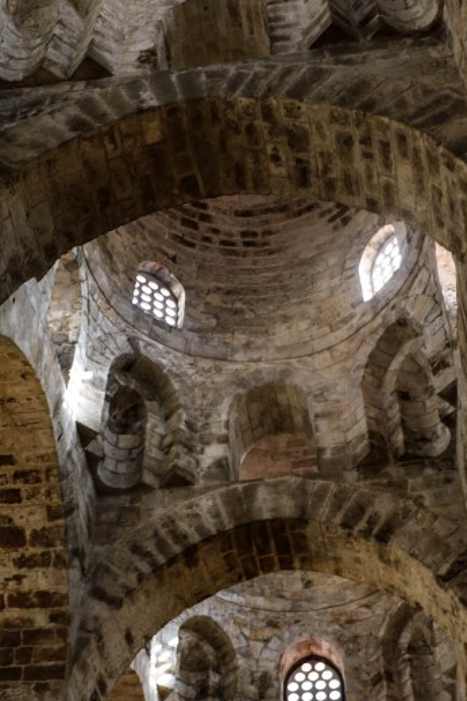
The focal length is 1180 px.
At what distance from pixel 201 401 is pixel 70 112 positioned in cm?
417

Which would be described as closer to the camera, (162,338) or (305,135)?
(305,135)

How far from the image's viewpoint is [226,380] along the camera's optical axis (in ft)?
39.0

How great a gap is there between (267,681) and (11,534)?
14.6ft

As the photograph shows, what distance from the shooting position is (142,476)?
10520mm

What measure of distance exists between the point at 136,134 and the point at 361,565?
14.1ft

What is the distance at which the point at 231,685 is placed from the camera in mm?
12825

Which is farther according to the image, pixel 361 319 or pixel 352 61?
pixel 361 319

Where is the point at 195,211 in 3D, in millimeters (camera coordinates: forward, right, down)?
(14207, -466, -1679)

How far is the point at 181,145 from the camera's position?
8.23m

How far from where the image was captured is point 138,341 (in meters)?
11.9

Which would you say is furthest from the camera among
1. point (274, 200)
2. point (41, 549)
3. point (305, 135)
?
point (274, 200)

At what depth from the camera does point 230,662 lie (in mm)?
13007

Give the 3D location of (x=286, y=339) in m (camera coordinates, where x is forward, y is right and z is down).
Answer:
(12.39, 0.55, -0.11)

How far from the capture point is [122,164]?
8146mm

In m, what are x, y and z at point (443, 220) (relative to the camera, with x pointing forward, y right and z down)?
(7.39, 1.30, -0.81)

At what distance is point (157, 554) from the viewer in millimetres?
9971

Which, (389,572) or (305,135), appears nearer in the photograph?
(305,135)

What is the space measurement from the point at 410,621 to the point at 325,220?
4613mm

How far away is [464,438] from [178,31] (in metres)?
4.07

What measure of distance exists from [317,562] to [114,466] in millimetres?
1997

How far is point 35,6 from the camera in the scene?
376 inches

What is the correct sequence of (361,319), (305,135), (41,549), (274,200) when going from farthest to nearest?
1. (274,200)
2. (361,319)
3. (41,549)
4. (305,135)
